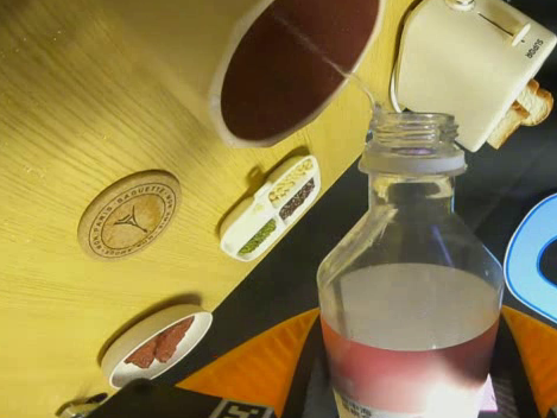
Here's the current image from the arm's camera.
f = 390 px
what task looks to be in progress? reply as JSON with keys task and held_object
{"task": "pouring liquid from a bottle into a container", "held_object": "clear plastic bottle"}
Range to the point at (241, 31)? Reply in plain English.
It's about 80mm away.
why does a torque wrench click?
It clicks to signal that the preset torque has been reached.
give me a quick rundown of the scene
A wrist-style camera view looks over a yellowish wood-grain surface next to a dark area, with a clear bottle in the foreground and a container of dark reddish contents at the top. A cork coaster, a divided white dish, an oval dish with reddish-brown pieces and a cream toaster with bread sit around them. Orange gripper fingers show at the bottom edge.
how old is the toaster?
Can't tell from the photo.
